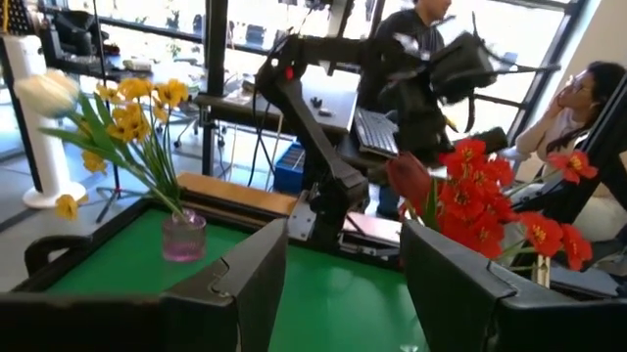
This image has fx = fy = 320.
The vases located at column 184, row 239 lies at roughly 19.9 inches from the camera.
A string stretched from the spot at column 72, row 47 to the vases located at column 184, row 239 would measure 79.6 inches.
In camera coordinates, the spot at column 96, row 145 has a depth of 14.7 inches.
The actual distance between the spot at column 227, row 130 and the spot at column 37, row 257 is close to 108.2 inches.
